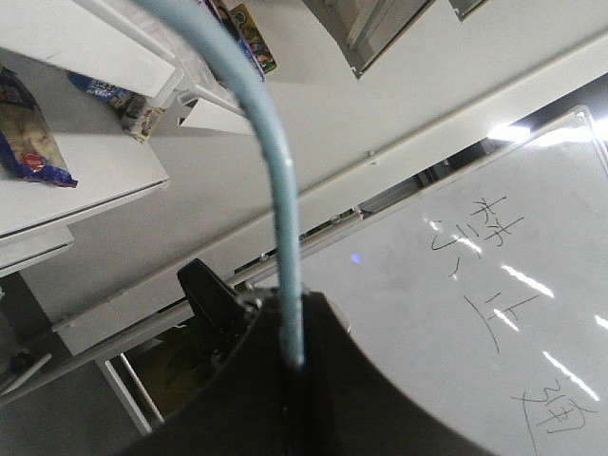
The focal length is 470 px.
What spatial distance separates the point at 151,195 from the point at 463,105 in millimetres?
894

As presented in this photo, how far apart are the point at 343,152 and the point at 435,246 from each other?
401 millimetres

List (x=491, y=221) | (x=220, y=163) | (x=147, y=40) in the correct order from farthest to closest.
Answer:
1. (x=220, y=163)
2. (x=491, y=221)
3. (x=147, y=40)

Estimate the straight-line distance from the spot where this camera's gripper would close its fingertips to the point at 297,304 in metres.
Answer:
0.029

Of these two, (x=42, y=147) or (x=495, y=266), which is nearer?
(x=42, y=147)

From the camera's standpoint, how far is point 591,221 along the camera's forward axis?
1.001 metres

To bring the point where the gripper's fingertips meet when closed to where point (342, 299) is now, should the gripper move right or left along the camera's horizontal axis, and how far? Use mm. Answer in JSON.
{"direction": "right", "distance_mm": 112}

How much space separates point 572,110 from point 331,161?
0.579 metres

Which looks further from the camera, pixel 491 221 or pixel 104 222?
pixel 104 222

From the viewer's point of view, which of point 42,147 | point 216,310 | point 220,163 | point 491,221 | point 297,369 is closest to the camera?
point 297,369

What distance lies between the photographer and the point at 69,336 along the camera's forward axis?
1.410 m

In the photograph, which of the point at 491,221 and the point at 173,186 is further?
the point at 173,186

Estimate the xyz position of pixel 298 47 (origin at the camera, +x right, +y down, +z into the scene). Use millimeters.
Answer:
(16, -419, 1235)

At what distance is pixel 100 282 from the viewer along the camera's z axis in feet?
4.535

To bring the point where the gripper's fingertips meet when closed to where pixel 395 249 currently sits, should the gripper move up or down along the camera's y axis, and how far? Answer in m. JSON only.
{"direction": "down", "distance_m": 0.066}

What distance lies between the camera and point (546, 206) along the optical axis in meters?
1.002

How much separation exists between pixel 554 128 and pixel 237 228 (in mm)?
822

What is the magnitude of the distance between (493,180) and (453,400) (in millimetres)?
498

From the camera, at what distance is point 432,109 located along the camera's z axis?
1.270 m

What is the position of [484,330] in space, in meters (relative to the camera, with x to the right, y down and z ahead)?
(0.423, 0.274, 1.032)

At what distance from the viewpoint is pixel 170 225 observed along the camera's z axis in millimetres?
1342

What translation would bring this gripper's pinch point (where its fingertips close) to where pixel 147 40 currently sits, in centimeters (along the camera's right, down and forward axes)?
(-9.1, -13.4, 17.4)

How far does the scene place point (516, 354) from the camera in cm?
103.2

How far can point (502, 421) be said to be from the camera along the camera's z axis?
3.440ft

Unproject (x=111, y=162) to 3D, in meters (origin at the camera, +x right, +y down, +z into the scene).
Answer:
(-0.357, -0.085, 0.925)

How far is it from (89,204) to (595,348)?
1.071 meters

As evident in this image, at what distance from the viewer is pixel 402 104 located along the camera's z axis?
1.268m
